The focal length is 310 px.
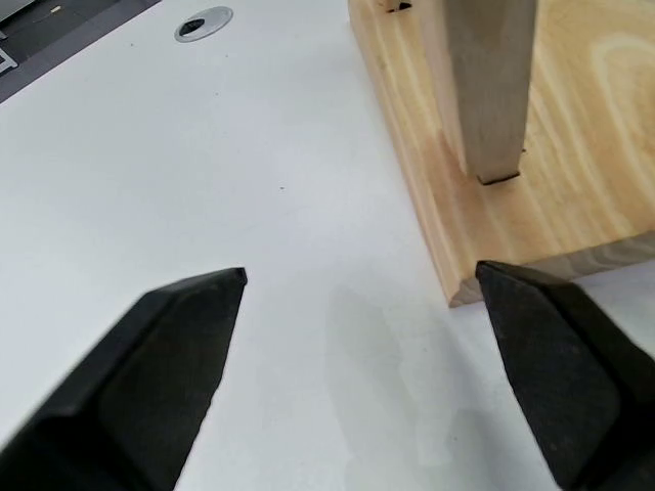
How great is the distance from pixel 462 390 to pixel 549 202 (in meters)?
0.074

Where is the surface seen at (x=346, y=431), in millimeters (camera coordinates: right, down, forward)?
(0, 61, 111)

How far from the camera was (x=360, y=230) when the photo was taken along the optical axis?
5.88 inches

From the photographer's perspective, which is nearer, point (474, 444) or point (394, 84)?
point (474, 444)

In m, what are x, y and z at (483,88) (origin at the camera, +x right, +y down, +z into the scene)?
(0.038, -0.048, 0.086)

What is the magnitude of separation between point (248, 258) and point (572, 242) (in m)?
0.136

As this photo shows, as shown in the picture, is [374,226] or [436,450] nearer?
[436,450]

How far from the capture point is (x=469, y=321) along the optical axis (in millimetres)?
122

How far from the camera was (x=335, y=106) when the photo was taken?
19.8 cm

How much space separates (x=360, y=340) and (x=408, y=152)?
0.088 metres

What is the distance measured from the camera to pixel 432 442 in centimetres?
10.5

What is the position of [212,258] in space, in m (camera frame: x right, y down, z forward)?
(-0.070, -0.001, 0.162)

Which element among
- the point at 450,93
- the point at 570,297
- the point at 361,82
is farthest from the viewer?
the point at 361,82

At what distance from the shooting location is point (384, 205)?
0.155 m

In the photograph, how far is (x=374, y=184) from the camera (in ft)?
0.531

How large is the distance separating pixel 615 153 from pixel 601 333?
0.101 metres

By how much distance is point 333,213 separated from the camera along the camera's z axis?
0.517 ft

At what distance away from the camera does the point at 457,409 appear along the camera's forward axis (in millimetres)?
108

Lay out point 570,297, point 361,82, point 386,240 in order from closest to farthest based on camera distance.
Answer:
point 570,297
point 386,240
point 361,82

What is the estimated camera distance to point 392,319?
0.127m

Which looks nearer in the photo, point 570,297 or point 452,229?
point 570,297

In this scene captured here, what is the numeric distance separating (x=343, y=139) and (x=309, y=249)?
0.075m

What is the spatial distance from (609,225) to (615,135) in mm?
45
